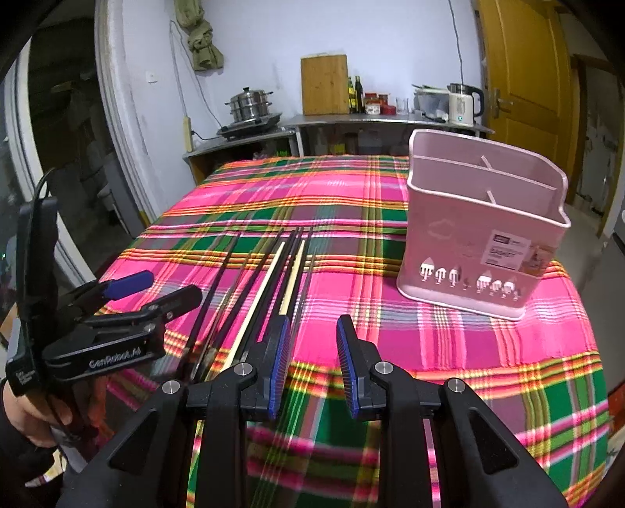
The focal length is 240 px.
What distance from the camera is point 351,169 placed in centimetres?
49.1

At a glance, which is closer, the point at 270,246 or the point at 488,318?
the point at 488,318

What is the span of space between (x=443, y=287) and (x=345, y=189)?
260 mm

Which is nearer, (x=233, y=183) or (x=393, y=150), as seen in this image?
(x=233, y=183)

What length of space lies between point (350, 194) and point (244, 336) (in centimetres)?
28.2

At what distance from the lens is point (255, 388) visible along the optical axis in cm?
7.0

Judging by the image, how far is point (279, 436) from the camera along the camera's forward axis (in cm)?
13.6

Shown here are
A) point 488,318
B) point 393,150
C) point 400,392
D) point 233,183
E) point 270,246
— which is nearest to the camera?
point 400,392

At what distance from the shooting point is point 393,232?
0.980ft

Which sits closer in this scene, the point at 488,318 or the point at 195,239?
the point at 488,318

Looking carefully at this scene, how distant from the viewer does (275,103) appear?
1.408 m

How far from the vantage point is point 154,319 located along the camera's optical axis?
122 millimetres

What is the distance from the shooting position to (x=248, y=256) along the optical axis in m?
0.299

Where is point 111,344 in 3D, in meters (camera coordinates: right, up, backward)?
(-0.108, -0.045, -0.092)

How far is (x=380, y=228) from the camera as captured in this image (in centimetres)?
30.9

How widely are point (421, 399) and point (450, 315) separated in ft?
0.518

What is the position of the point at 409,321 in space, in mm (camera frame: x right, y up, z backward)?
(87, -52, -195)

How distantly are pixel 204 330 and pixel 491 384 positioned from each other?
26.5 cm

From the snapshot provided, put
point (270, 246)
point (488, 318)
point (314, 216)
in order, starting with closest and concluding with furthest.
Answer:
1. point (488, 318)
2. point (270, 246)
3. point (314, 216)

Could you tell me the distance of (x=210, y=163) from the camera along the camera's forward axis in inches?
56.77

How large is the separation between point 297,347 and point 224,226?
256 millimetres

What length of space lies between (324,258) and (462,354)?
0.179 metres

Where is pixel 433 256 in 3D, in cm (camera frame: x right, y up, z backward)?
(10.2, 0.5, -18.2)
